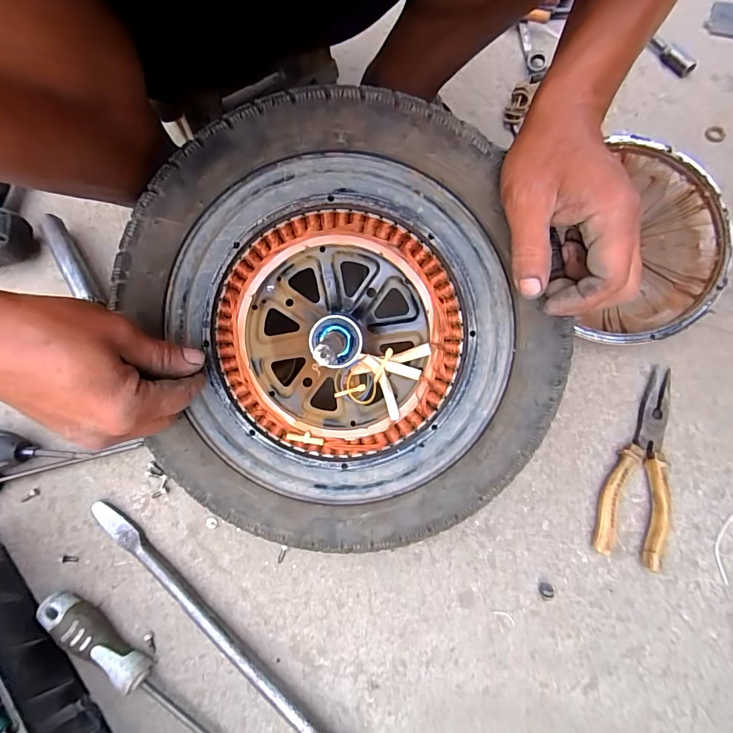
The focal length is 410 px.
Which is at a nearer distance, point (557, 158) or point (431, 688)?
point (557, 158)

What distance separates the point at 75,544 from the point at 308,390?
291 mm

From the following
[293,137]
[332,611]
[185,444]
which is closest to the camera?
[293,137]

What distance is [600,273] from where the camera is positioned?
253 millimetres

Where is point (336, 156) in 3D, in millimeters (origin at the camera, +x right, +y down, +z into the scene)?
(-22, -154, 301)

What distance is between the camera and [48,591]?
39.2 cm

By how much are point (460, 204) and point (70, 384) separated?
0.28 metres

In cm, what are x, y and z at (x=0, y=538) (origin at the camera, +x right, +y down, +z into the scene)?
(-36.1, 17.0, 40.8)

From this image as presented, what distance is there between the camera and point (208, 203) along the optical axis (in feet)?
1.02

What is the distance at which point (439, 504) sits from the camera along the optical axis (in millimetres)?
333

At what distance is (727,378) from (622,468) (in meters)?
0.17

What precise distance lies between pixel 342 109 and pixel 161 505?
39.2 centimetres

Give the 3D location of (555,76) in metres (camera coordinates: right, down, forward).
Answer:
(0.121, -0.186, 0.265)

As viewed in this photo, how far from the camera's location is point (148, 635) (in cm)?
37.3

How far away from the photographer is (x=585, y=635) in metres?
0.36

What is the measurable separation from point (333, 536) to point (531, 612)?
0.19 meters

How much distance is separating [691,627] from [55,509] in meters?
0.60

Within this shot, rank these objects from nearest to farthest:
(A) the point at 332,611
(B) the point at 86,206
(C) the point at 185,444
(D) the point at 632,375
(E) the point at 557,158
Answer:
(E) the point at 557,158 → (C) the point at 185,444 → (A) the point at 332,611 → (D) the point at 632,375 → (B) the point at 86,206

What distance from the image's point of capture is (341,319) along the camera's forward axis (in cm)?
30.6

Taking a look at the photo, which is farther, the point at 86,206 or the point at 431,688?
the point at 86,206

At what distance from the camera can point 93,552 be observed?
0.40m

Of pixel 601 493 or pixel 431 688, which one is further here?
pixel 601 493

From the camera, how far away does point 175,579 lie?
1.238 feet
